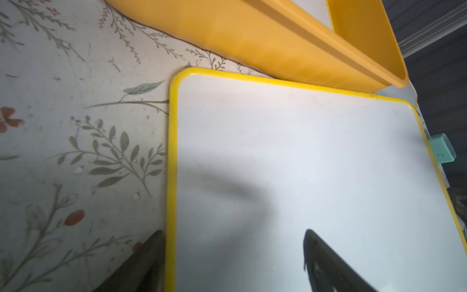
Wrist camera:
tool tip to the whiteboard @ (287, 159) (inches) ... 2.8
